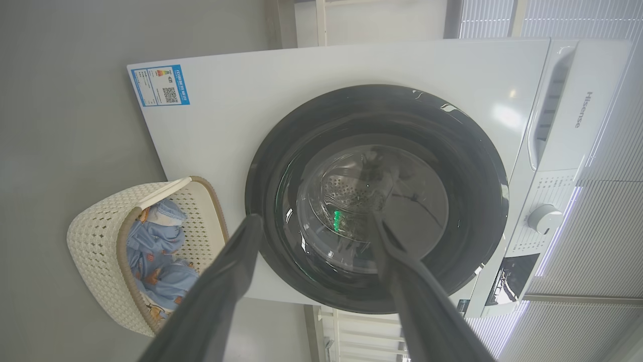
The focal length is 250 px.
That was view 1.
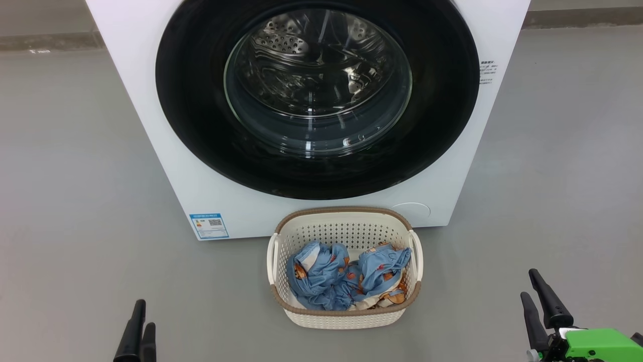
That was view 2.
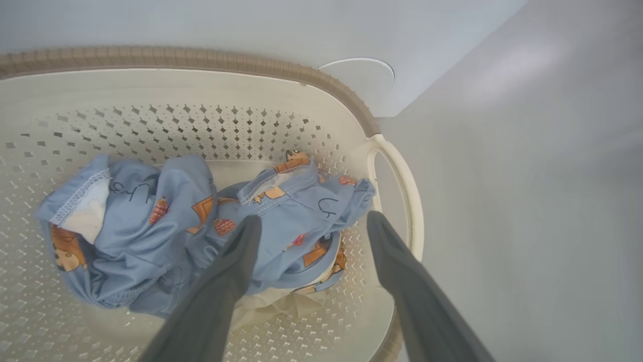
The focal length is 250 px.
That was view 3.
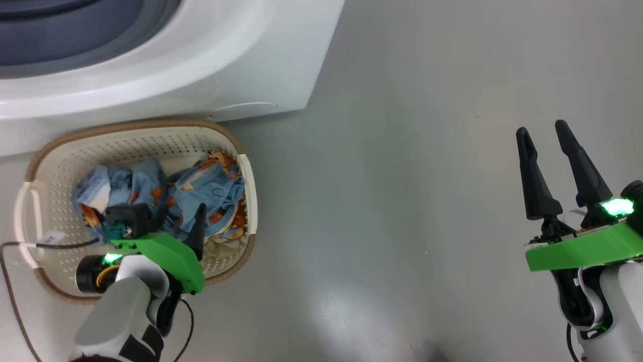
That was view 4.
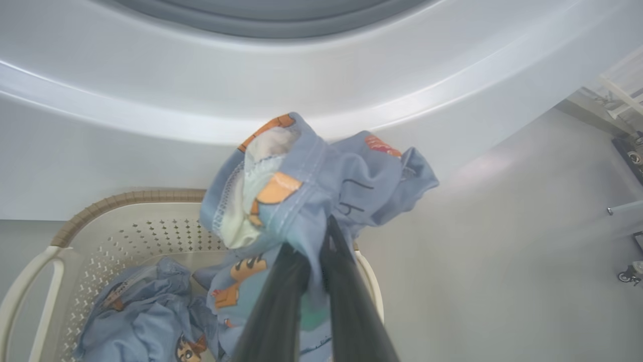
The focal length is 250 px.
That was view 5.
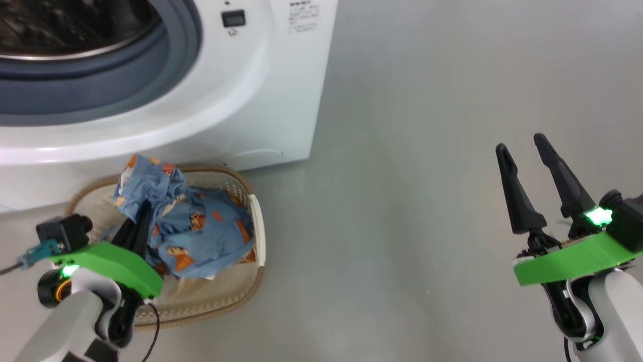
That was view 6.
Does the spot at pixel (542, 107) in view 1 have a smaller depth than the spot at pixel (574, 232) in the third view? Yep.
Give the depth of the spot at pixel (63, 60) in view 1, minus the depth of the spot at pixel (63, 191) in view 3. 0.188 m.
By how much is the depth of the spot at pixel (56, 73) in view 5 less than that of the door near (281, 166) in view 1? 0.302 m.
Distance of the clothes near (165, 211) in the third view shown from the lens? 0.183 m.
